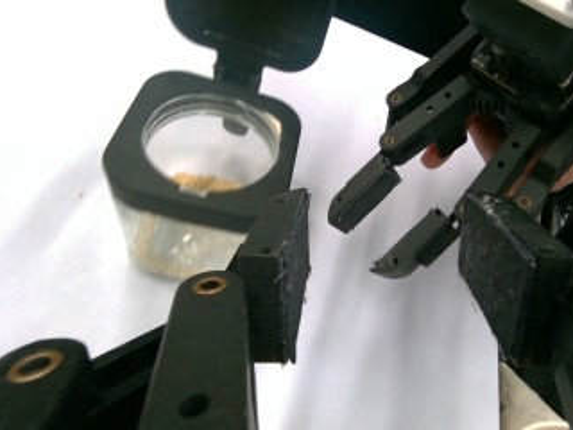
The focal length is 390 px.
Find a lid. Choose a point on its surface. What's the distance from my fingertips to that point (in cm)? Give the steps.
Where the fingertips would meet: pixel (382, 237), depth ≈ 11.2 cm
Lid: pixel (262, 31), depth ≈ 18.2 cm
Ahead = object depth - fingertip depth = 18.2 - 11.2 = 7.0 cm
Right of the fingertips ≈ -5.0 cm
Down from the fingertips ≈ -9.3 cm
Total distance = sqrt(ahead^2 + right^2 + down^2) = sqrt(7.0^2 + (-5.0)^2 + (-9.3)^2) = 12.7 cm
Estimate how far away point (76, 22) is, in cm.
28.8
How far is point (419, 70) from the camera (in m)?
0.193
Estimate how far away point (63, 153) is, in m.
0.231
